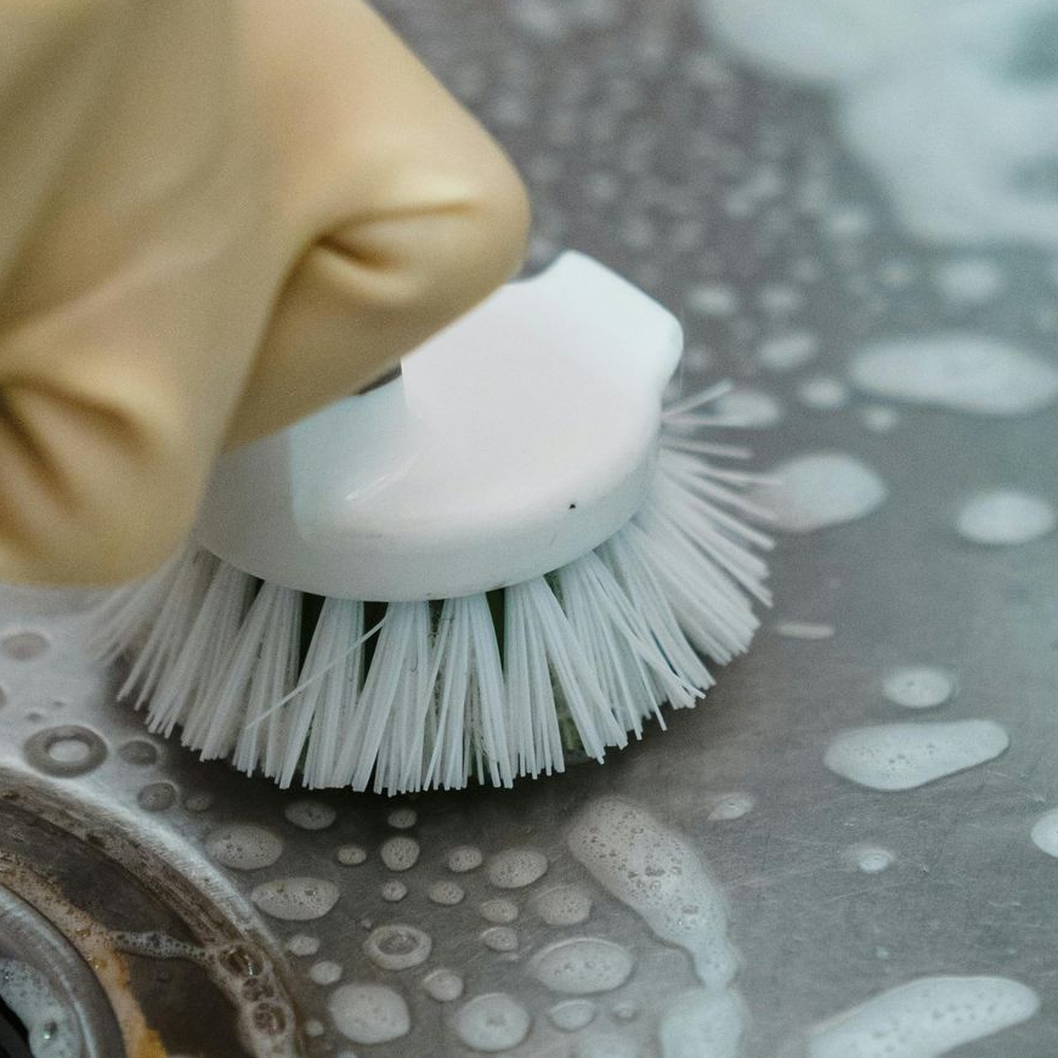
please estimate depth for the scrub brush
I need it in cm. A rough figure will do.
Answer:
53 cm
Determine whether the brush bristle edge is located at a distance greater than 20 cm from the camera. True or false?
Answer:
true
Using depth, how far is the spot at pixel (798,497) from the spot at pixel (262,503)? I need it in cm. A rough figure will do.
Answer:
9 cm
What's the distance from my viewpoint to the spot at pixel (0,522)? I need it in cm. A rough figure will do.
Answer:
45 cm
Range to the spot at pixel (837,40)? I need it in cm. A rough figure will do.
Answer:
67 cm
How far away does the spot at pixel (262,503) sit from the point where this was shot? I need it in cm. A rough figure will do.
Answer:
52 cm
